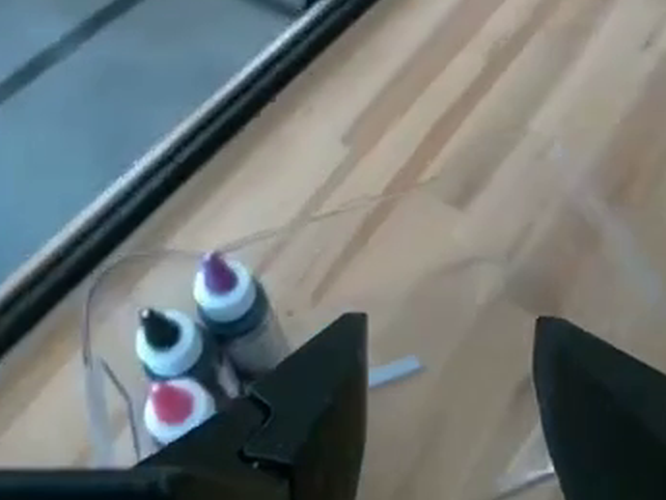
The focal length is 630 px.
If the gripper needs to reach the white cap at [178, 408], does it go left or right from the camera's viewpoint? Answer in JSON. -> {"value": "left"}
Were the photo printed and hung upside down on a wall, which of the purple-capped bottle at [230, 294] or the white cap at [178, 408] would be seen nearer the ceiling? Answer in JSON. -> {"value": "the white cap"}
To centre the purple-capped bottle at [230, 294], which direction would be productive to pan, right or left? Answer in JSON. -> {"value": "left"}
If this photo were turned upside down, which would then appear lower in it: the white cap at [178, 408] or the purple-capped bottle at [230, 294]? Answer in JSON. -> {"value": "the purple-capped bottle"}
